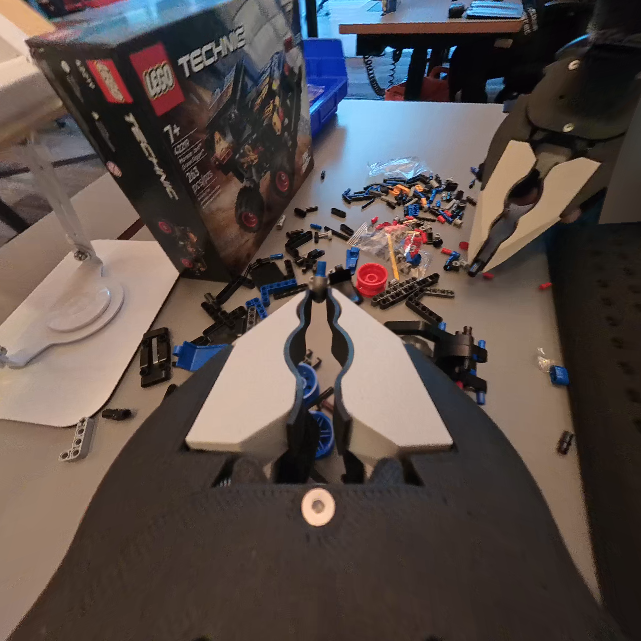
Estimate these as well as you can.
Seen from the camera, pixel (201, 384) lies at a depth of 7.9 centimeters.
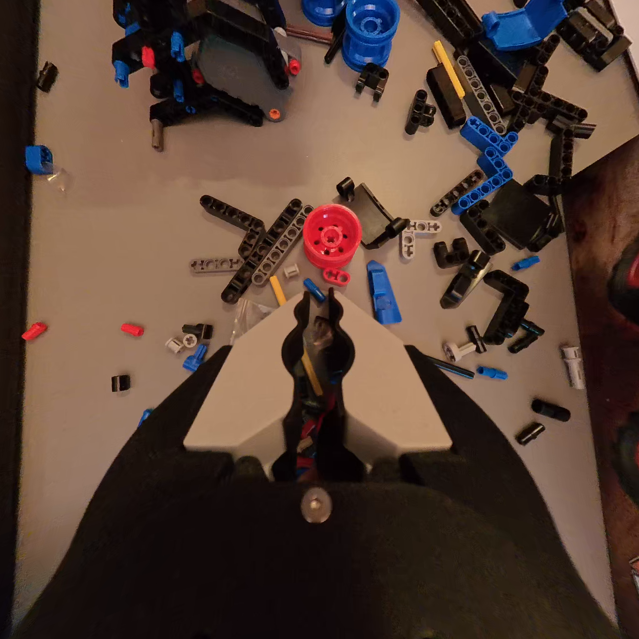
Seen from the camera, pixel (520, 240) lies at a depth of 16.0 centimeters.
